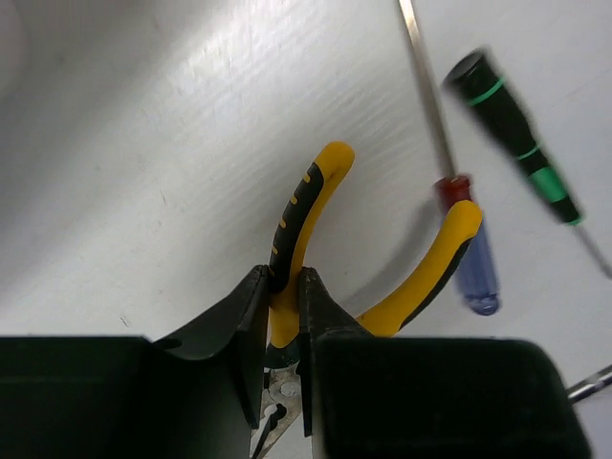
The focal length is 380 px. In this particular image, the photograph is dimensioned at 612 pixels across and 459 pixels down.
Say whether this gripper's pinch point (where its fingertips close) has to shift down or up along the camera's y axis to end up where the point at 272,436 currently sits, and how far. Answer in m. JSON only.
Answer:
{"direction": "down", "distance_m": 0.079}

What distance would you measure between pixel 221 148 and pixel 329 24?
0.068 metres

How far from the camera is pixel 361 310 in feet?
0.656

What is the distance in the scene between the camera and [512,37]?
15.8 cm

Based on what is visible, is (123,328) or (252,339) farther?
(123,328)

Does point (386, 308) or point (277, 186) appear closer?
point (386, 308)

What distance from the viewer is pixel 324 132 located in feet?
0.544

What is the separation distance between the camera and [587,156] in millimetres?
179

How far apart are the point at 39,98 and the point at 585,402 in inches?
13.32

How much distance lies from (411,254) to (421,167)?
1.75 inches

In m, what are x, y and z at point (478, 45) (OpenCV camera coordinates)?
(0.076, -0.080, 0.158)

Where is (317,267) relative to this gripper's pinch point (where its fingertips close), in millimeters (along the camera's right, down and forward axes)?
(15, 0, 40)

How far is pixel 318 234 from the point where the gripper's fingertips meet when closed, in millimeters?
40

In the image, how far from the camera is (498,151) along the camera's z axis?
0.573 feet

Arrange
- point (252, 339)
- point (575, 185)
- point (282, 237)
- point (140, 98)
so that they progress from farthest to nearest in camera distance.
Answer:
point (575, 185), point (140, 98), point (282, 237), point (252, 339)

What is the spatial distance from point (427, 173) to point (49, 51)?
0.551 ft

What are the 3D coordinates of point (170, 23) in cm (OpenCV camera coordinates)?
(-5.1, -8.3, 14.7)

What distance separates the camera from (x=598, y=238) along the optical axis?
195mm

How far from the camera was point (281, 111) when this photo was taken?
162 mm

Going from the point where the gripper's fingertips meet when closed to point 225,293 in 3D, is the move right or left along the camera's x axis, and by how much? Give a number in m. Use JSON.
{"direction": "left", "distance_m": 0.032}

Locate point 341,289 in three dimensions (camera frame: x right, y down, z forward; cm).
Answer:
(2.2, 2.9, 19.4)

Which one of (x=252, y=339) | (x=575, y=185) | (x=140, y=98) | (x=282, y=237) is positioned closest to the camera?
(x=252, y=339)

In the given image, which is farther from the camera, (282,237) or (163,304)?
(163,304)

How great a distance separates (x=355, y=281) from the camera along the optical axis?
0.193 m

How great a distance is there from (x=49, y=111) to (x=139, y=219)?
0.186 feet

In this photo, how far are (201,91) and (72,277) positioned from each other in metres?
0.110

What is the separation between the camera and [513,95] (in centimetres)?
15.5
